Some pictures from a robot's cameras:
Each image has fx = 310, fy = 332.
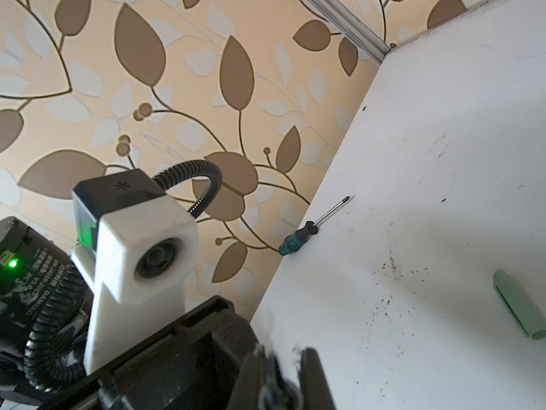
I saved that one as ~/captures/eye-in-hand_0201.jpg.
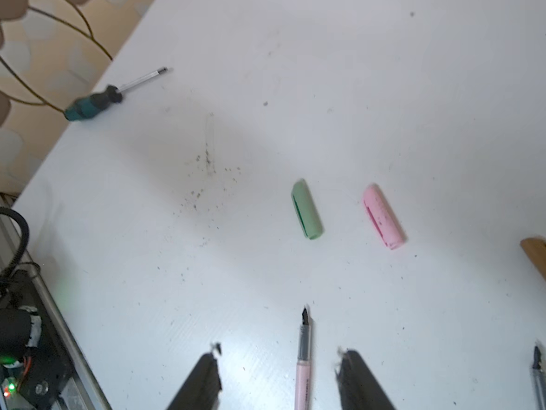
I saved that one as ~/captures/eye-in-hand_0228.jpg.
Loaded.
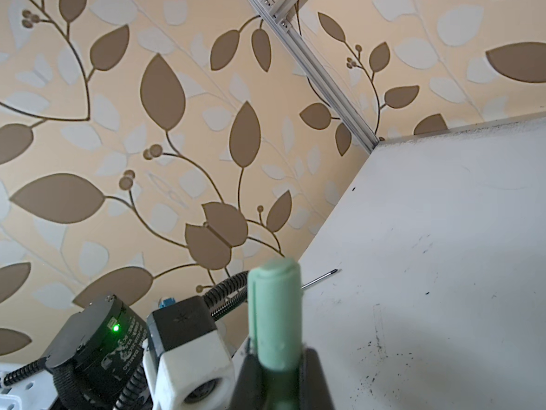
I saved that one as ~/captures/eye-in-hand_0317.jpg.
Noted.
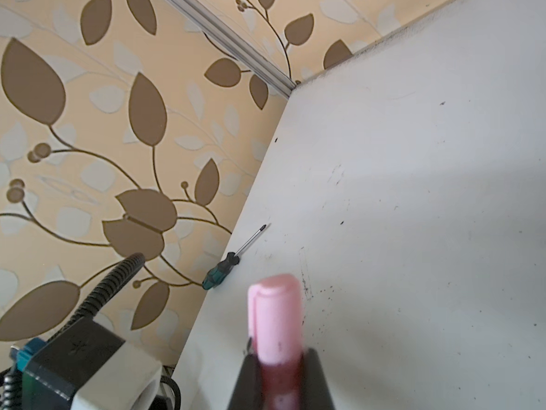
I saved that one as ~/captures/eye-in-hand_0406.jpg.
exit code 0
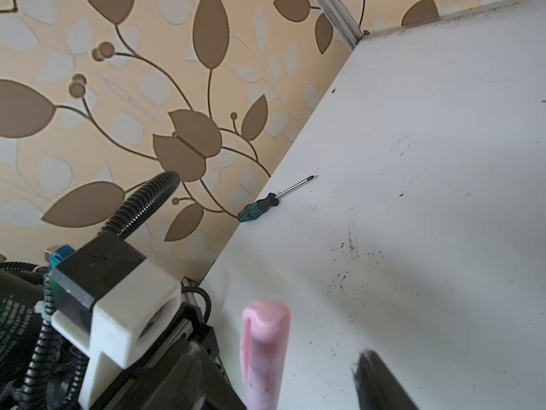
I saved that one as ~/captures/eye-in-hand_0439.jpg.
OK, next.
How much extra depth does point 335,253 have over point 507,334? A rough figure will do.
approx. 8in
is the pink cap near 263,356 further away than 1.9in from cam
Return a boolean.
true
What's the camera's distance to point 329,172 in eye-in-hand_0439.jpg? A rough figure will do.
approx. 23in
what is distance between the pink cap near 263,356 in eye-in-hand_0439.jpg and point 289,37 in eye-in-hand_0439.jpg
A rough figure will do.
approx. 31in
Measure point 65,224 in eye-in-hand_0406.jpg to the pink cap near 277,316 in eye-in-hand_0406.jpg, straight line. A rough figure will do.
approx. 27in
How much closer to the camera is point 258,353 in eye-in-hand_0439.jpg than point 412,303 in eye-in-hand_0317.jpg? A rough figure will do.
14in
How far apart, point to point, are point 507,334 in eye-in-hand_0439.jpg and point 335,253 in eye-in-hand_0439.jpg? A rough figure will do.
approx. 9in
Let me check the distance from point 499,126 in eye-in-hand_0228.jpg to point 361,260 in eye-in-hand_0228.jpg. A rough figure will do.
approx. 6in
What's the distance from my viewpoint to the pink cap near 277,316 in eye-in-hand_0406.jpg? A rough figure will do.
approx. 3in
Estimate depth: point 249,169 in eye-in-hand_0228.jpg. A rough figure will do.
approx. 14in
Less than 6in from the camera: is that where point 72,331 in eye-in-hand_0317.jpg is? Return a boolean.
false
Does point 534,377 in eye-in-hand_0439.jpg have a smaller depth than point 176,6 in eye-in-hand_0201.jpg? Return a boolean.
true
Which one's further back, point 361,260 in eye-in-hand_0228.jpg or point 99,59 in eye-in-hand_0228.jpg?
point 99,59 in eye-in-hand_0228.jpg
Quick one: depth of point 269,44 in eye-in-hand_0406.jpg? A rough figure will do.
approx. 30in
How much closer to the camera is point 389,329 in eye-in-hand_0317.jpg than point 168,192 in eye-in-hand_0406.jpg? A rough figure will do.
11in
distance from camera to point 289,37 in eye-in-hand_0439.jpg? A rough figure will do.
approx. 30in
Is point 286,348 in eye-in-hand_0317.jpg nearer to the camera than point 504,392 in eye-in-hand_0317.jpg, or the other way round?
point 286,348 in eye-in-hand_0317.jpg
